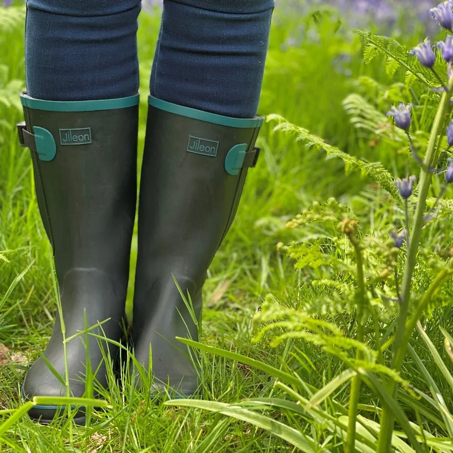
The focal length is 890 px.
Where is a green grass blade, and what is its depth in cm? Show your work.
Pixel: (243, 361)
Opposite edges: (176, 337), (300, 381)
Size in the image = √((300 − 176)² + (381 − 337)²) = 132 px
Physical size ≈ 12.9 cm
Depth = focal length × physical size / size in the image = 890 × 12.9 / 132 = 87.0 cm
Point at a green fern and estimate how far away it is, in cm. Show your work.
Pixel: (335, 152)
Opposite edges: (268, 116), (399, 196)
Size in the image = √((399 − 268)² + (196 − 116)²) = 153 px
Physical size ≈ 18.6 cm
Depth = focal length × physical size / size in the image = 890 × 18.6 / 153 = 108.2 cm
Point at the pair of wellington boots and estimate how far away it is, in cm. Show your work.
Pixel: (106, 227)
Opposite edges: (83, 421), (154, 97)
Size in the image = √((154 − 83)² + (421 − 97)²) = 332 px
Physical size ≈ 39.3 cm
Depth = focal length × physical size / size in the image = 890 × 39.3 / 332 = 105.4 cm
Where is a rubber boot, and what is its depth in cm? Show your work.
Pixel: (83, 230)
Opposite edges: (77, 420), (88, 101)
Size in the image = √((88 − 77)² + (420 − 101)²) = 319 px
Physical size ≈ 37.7 cm
Depth = focal length × physical size / size in the image = 890 × 37.7 / 319 = 105.2 cm
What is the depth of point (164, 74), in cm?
104.4
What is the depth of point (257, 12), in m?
1.013
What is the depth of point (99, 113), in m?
1.028
